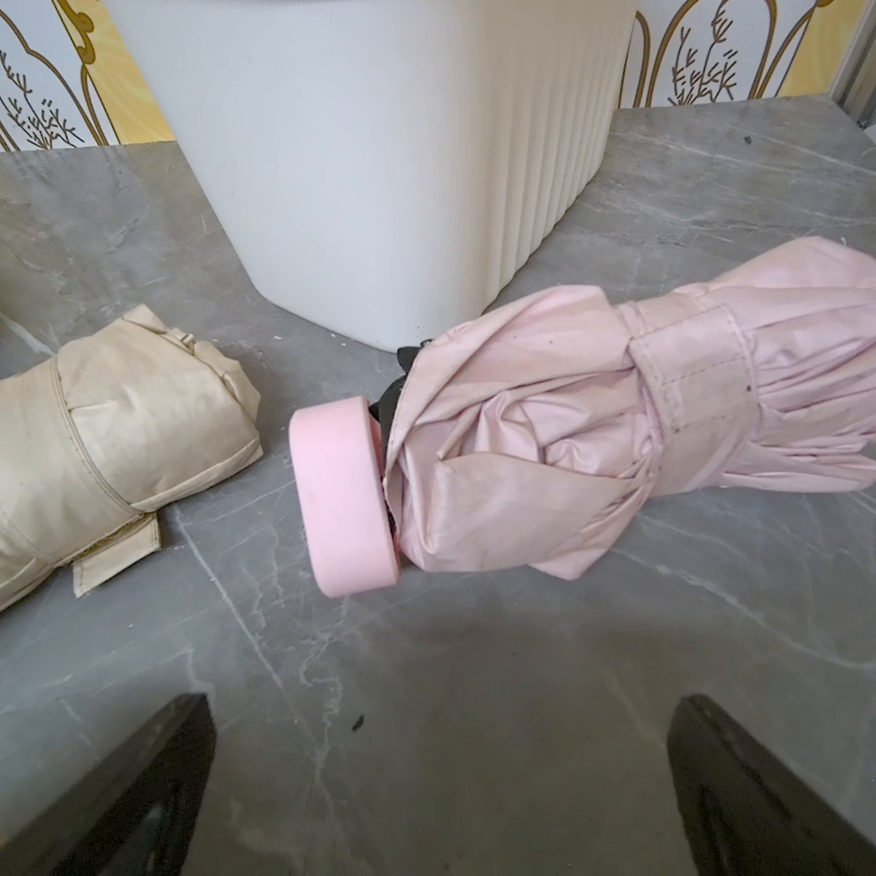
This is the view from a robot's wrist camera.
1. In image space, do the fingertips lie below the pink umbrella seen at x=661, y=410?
yes
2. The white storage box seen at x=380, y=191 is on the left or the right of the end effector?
left
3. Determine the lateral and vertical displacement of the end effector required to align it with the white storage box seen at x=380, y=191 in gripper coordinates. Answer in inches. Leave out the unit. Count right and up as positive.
[-0.7, 3.3]
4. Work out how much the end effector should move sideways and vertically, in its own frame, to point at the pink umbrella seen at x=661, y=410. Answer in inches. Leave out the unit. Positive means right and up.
[2.5, 1.3]
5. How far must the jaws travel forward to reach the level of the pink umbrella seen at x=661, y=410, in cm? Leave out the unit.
6.5
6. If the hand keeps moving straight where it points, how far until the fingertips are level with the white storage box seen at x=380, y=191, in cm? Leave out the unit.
12.0
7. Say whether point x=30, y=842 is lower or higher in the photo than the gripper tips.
lower
